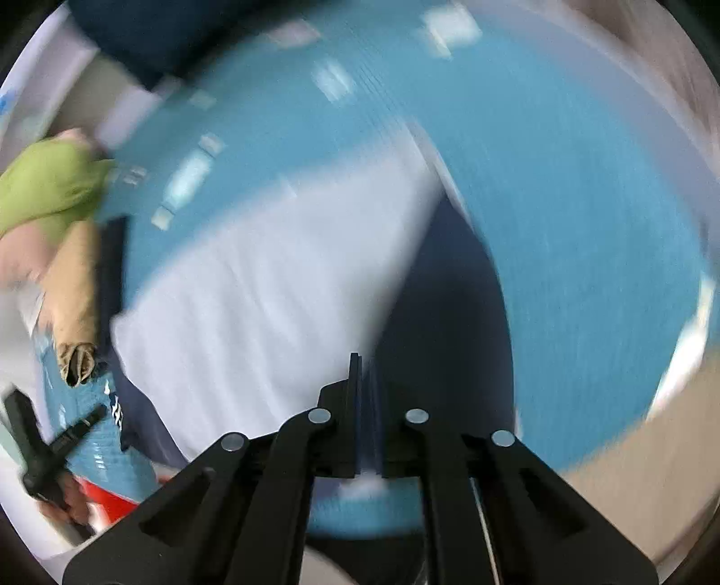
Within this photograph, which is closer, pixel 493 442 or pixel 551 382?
pixel 493 442

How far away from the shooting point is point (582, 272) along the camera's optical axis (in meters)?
0.164

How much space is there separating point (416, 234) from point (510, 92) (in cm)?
22.0

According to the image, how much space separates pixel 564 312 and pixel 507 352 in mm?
55

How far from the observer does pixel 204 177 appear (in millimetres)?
324

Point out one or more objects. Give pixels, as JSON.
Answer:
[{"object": "green cloth", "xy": [50, 188]}]

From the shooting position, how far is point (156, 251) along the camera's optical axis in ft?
1.067

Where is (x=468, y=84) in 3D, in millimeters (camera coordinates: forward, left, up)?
(232, -124, 240)

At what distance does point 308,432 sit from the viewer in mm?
72

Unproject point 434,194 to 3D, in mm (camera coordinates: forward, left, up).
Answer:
(213, -62, 83)

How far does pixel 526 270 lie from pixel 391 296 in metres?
0.105

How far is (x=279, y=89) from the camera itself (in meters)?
0.329

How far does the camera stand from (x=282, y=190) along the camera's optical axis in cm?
26.3

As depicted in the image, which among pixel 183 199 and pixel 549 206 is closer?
pixel 549 206

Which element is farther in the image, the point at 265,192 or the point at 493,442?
the point at 265,192

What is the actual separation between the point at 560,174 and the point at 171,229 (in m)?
0.471

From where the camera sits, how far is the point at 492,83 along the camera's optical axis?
0.733 ft

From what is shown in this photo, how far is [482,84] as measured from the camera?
227 millimetres
